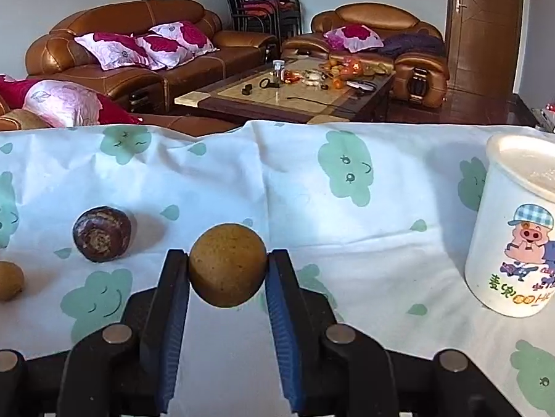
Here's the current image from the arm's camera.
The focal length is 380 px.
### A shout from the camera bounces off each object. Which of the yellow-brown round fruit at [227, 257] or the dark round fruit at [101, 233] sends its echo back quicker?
The yellow-brown round fruit.

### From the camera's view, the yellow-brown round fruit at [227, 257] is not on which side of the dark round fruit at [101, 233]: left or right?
Left.

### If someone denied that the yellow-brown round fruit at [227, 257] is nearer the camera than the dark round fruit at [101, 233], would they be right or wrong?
Wrong.

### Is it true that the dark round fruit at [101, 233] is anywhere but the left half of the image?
No.

